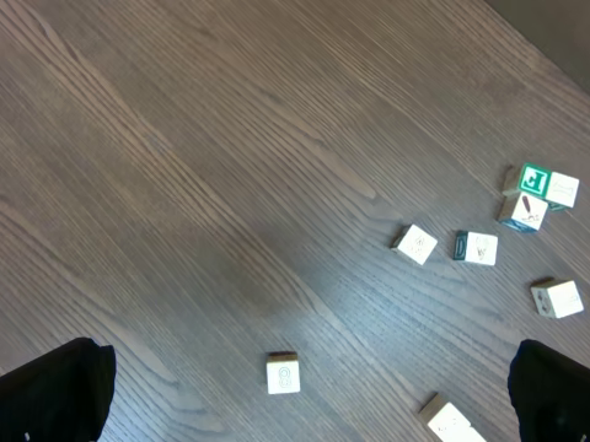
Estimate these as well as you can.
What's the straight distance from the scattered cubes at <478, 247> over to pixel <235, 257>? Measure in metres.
0.250 meters.
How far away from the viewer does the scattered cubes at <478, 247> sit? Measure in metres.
0.402 meters.
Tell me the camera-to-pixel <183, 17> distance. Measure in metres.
0.456 meters.
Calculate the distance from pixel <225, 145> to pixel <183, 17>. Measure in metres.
0.160 meters.
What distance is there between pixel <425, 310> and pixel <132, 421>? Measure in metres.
0.325 meters.
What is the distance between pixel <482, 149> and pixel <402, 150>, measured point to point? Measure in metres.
0.091 meters.
